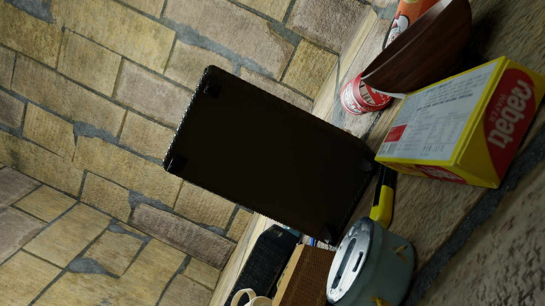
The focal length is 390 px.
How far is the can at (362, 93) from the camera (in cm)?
74.6
